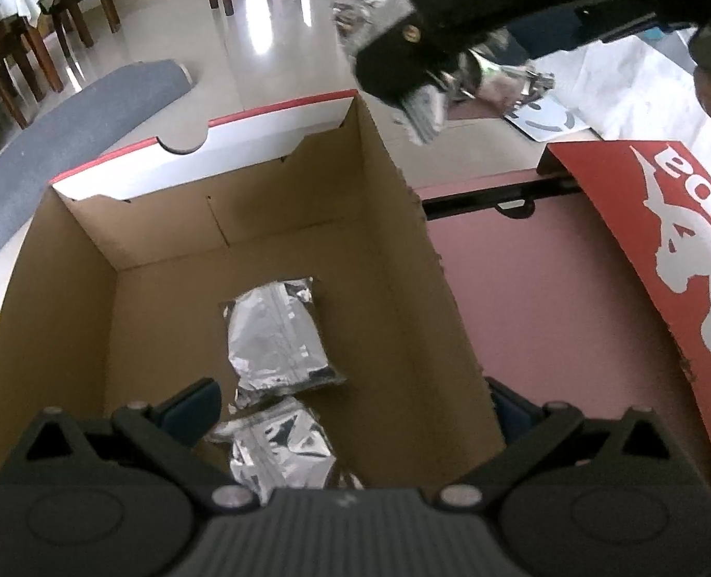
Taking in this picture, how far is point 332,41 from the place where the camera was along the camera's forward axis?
1.18 metres

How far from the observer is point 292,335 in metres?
0.24

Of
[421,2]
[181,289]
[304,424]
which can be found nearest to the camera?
[421,2]

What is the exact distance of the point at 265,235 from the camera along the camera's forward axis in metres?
0.32

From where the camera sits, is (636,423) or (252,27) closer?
(636,423)

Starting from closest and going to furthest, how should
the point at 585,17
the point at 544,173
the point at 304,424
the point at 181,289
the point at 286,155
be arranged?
the point at 585,17 → the point at 304,424 → the point at 286,155 → the point at 181,289 → the point at 544,173

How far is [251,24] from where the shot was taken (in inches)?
53.68

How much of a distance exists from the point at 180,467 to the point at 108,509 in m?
0.02

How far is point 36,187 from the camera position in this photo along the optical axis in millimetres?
724

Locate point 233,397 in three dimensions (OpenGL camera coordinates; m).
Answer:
(-0.080, -0.071, -0.239)

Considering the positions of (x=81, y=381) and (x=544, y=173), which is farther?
(x=544, y=173)

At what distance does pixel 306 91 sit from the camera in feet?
3.15

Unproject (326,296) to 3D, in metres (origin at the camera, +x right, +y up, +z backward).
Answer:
(-0.021, -0.005, -0.281)

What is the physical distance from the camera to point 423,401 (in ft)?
0.75

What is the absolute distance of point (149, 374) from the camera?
0.26 metres

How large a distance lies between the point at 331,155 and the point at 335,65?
3.253 feet

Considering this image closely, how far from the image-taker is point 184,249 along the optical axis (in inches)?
12.01

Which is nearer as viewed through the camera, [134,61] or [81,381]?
[81,381]

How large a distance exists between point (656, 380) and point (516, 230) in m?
0.18

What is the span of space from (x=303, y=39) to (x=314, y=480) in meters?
1.45

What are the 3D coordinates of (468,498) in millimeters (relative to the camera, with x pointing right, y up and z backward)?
(19, -36, -58)

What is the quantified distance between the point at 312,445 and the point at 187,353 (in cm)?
12.4

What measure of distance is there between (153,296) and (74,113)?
104.1 cm
